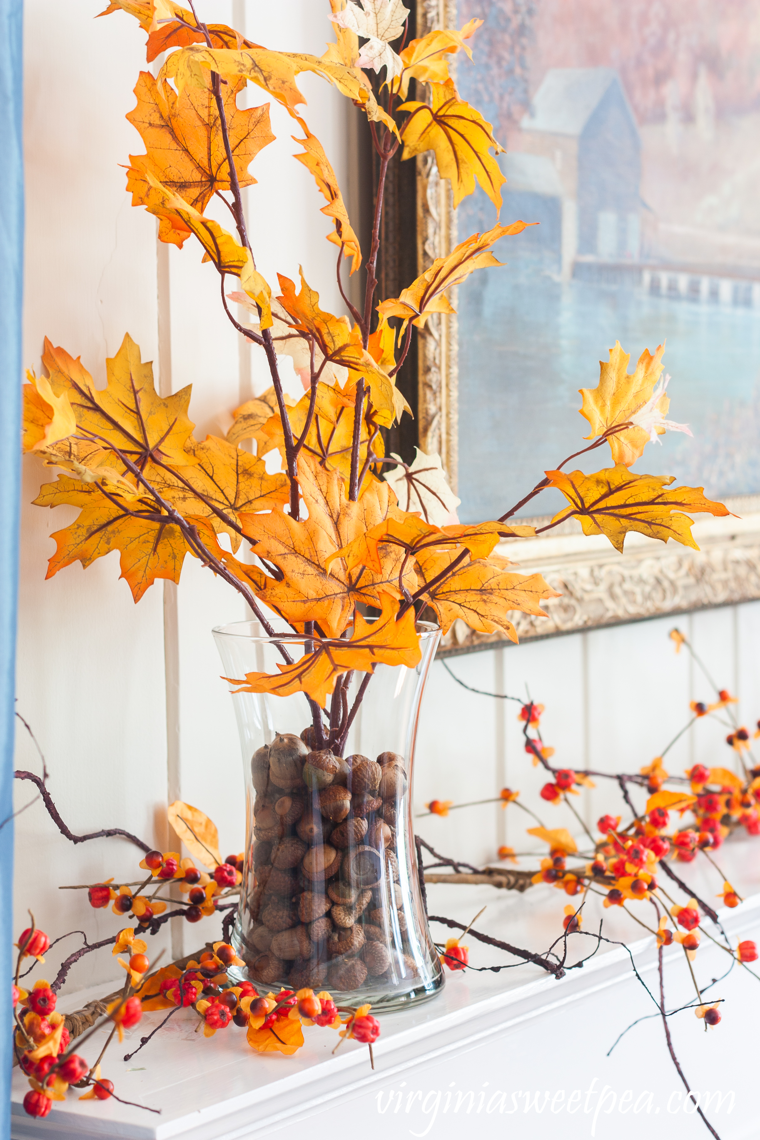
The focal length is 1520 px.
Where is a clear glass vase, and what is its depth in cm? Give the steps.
Position in the image: (330, 833)
Endpoints: (292, 642), (350, 1001)
Size in pixels = sqrt((350 - 292)**2 + (1001 - 642)**2) = 364 px
Actual size ~ 21.9 cm
Depth = focal length * actual size / size in pixels = 1520 * 21.9 / 364 = 91.5 cm
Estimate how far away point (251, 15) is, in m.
1.078
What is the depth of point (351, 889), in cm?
90.6
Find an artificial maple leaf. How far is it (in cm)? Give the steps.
Position in the image: (343, 655)
Endpoints: (238, 692), (414, 626)
Size in pixels = sqrt((414 - 238)**2 + (692 - 626)**2) = 188 px
Actual size ~ 10.1 cm
Depth = focal length * actual size / size in pixels = 1520 * 10.1 / 188 = 81.7 cm
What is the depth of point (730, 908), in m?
1.175
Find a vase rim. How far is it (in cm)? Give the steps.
Position in the image: (277, 638)
Endpoints: (211, 632), (439, 629)
Size in pixels = sqrt((439 - 211)**2 + (632 - 629)**2) = 228 px
Actual size ~ 14.1 cm
Depth = focal length * actual size / size in pixels = 1520 * 14.1 / 228 = 94.0 cm
